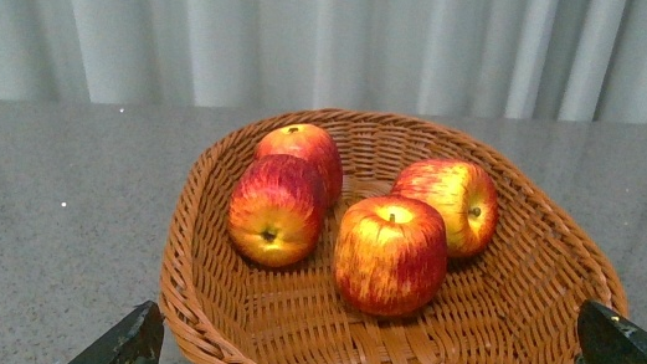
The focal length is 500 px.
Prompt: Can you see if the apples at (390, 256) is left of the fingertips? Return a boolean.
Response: false

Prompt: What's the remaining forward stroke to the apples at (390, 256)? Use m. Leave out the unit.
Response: 0.141

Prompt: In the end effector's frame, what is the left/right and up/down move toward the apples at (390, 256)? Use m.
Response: right 0.031, down 0.089

